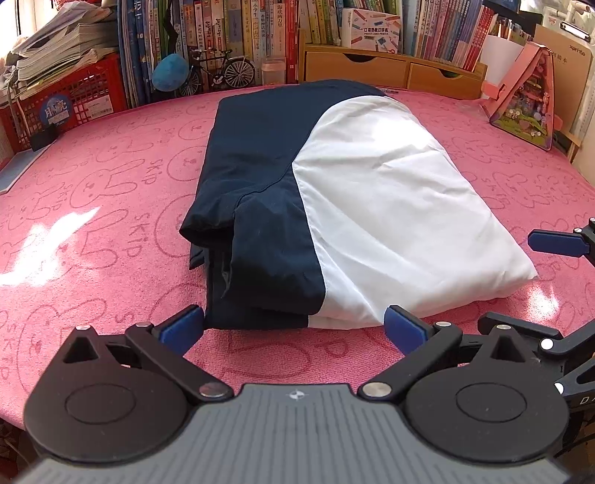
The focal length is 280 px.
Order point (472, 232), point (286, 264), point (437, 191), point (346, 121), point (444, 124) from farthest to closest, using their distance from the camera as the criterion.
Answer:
point (444, 124) → point (346, 121) → point (437, 191) → point (472, 232) → point (286, 264)

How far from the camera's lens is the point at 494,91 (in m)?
0.447

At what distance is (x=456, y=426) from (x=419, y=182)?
188 mm

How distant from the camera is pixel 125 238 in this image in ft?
0.686

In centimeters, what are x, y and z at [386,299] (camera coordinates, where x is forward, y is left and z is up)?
(15.8, -5.4, -3.5)

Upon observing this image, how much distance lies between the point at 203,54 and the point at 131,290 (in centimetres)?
50.0

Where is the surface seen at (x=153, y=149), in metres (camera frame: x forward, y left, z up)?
(0.319, 0.189, 0.121)

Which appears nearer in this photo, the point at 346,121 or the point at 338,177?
the point at 338,177

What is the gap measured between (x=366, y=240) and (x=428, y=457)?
0.507ft

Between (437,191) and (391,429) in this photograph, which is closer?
(391,429)

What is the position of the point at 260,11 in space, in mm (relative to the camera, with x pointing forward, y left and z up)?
(412, 73, 459)

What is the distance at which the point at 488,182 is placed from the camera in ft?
0.968

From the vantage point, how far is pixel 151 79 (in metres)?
0.411

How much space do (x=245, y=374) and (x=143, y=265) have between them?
11.6 cm

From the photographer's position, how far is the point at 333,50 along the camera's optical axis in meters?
0.470

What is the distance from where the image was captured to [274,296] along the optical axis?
132mm

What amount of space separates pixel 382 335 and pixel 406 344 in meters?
0.055

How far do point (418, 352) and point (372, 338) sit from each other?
90 millimetres

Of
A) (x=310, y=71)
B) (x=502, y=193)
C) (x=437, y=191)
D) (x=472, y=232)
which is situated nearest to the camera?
(x=472, y=232)

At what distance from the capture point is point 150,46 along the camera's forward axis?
380 millimetres

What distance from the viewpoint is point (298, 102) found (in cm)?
25.1

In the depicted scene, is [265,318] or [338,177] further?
[338,177]

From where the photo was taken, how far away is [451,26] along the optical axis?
1.480ft
